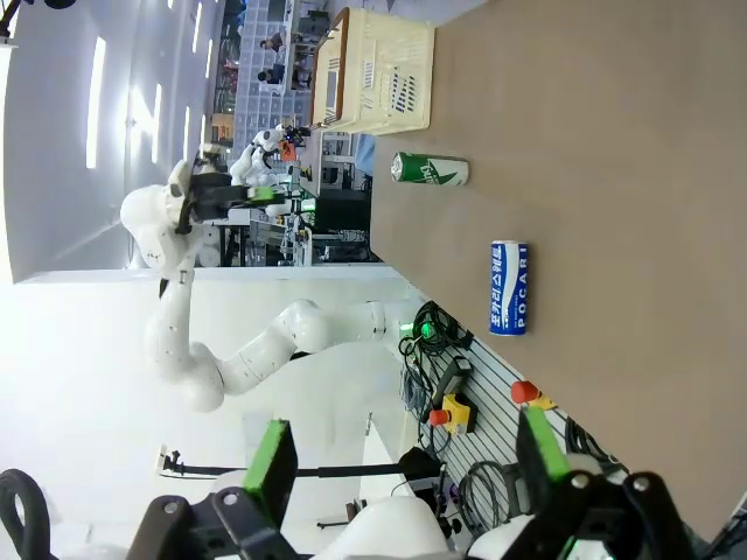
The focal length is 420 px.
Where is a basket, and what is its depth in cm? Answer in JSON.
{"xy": [375, 57], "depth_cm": 78.4}
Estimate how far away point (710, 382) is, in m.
0.30
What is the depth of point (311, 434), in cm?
213.4
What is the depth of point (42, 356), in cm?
170.5
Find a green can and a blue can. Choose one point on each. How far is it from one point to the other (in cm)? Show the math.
Green can: pixel (411, 168), depth ≈ 71.2 cm
Blue can: pixel (509, 256), depth ≈ 56.1 cm
Gap in the image plane ≈ 20.4 cm
Depth gap = 71.2 - 56.1 = 15.1 cm
Total distance = sqrt(gap in the image plane^2 + depth gap^2) = sqrt(20.4^2 + 15.1^2) = 25.4 cm
